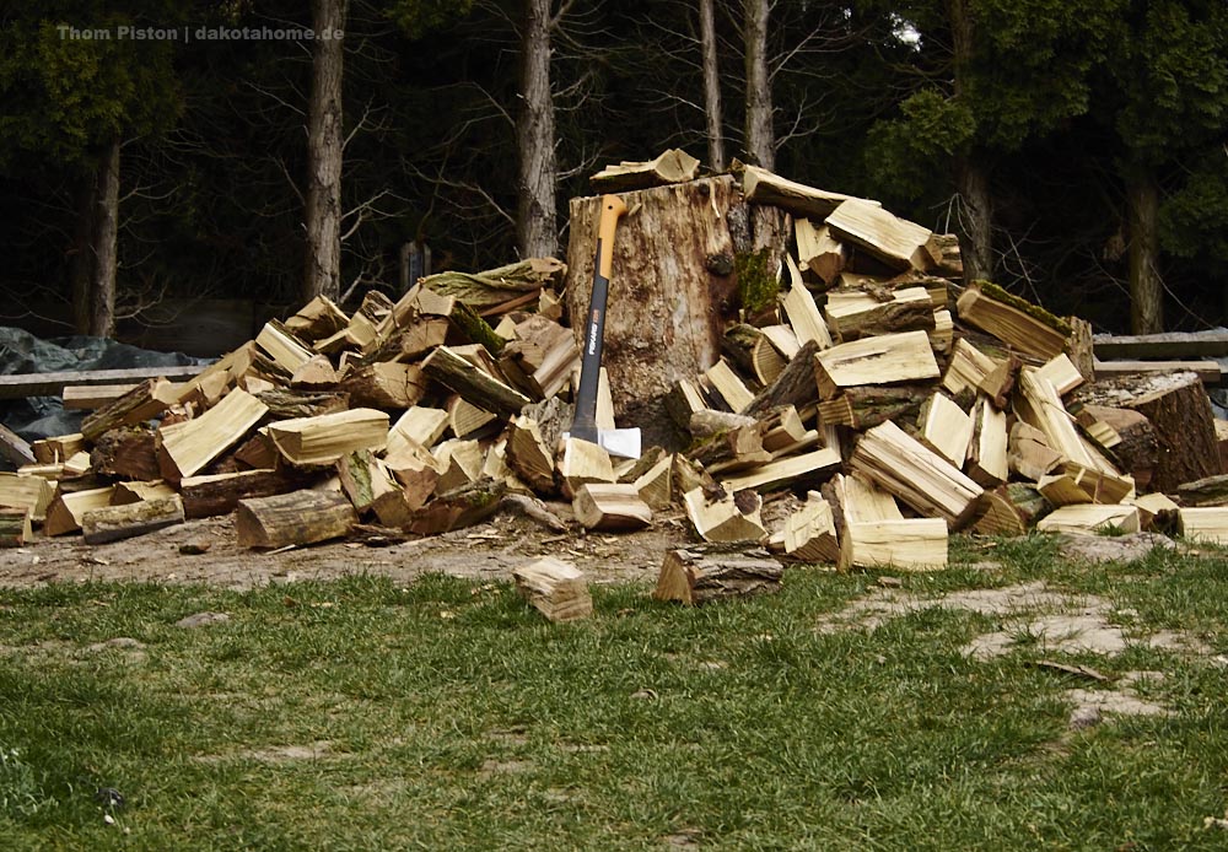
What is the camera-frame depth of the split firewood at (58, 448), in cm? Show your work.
Opposite edges: (33, 453), (85, 445)
Actual span across the line of sight ≈ 35.6 cm
Apparent span = √((85 − 33)² + (453 − 445)²) = 53 px
Focal length ≈ 1370 px
Depth = focal length × actual span / apparent span = 1370 × 35.6 / 53 = 920.2 cm
